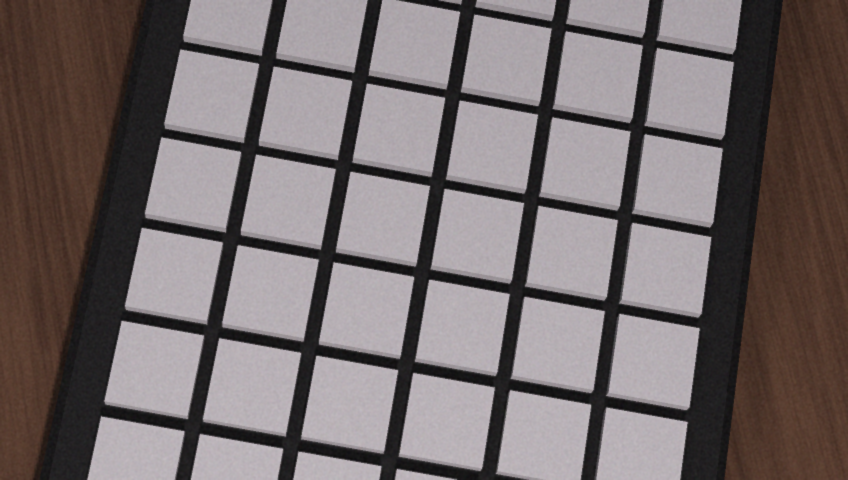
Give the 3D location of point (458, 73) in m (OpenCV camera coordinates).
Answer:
(0.007, -0.034, 0.410)

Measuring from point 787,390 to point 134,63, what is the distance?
0.487ft

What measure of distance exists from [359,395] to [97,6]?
104 mm

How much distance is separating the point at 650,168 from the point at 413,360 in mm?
62

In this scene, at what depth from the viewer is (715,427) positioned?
39.3 cm

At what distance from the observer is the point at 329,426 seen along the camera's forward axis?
0.384 meters

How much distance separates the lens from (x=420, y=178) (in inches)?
15.87

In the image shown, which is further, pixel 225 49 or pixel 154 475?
pixel 225 49

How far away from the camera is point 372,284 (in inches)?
15.47

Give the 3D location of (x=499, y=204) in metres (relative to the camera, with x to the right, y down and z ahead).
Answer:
(0.015, -0.007, 0.400)

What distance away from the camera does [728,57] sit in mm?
416

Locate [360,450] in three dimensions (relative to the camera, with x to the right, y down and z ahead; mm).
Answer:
(-12, 40, 387)

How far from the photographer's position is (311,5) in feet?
1.340

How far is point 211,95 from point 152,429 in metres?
0.068

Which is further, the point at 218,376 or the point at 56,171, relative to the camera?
the point at 56,171

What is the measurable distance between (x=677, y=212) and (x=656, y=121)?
20mm

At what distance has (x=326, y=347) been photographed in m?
0.392

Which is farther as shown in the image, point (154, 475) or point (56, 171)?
point (56, 171)

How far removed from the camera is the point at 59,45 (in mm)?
420

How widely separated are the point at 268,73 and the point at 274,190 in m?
0.026

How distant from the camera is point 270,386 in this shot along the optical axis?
0.386m
